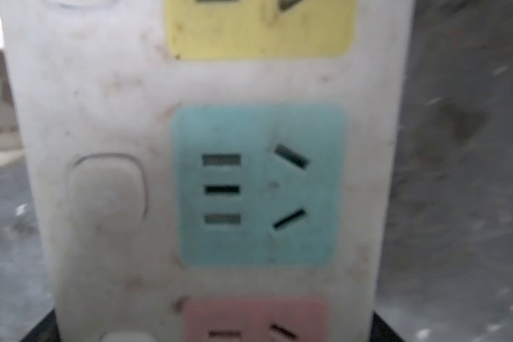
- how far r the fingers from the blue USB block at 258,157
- About 5.9 centimetres.
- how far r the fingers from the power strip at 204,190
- About 5.1 centimetres.
